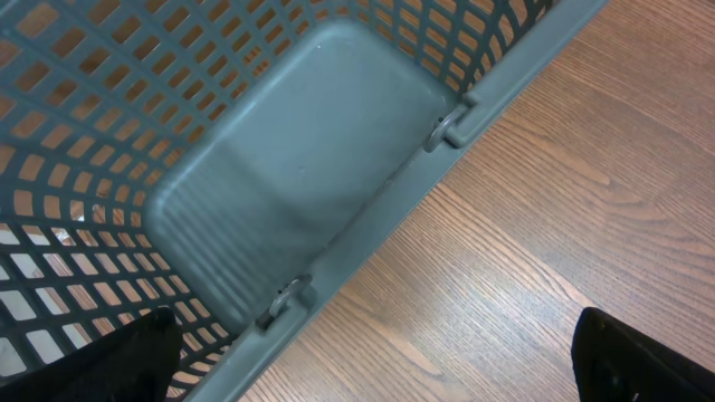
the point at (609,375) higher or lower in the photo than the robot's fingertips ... lower
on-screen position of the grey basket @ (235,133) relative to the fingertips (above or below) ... above
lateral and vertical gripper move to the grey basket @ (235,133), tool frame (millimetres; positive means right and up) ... -155, -48
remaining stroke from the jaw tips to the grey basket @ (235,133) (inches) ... 14.6
